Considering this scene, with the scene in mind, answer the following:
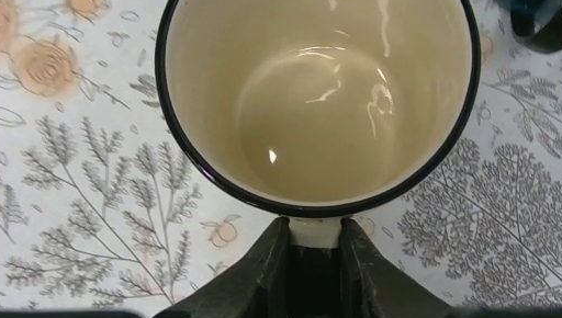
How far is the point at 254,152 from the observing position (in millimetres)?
162

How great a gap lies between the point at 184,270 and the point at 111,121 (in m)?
0.083

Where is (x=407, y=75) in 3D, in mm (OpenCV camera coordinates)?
(42, -28, 155)

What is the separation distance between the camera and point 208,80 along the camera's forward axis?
148 millimetres

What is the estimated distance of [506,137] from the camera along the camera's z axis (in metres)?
0.244

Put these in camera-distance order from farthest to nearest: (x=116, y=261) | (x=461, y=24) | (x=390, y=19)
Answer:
(x=116, y=261)
(x=390, y=19)
(x=461, y=24)

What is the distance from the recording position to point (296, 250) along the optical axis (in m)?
0.132

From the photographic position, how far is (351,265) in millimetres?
102

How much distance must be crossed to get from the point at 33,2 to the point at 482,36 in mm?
229

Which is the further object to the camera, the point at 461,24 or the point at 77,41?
the point at 77,41

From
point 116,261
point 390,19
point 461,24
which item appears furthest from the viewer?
point 116,261

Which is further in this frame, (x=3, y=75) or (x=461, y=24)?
(x=3, y=75)

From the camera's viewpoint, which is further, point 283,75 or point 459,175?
point 459,175

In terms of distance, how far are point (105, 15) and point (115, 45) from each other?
0.016 m

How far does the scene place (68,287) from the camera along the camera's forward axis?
238 mm

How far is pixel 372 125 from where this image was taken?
0.164m

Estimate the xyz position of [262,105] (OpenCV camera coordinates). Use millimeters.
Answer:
(-6, -18, 166)

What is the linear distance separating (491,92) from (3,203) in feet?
0.830

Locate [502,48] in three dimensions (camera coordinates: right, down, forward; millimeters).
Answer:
(119, -59, 246)

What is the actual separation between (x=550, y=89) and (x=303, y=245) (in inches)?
7.46

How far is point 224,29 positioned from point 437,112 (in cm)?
7.0

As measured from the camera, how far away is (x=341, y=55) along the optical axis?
16.7cm

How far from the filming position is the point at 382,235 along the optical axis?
0.793 feet
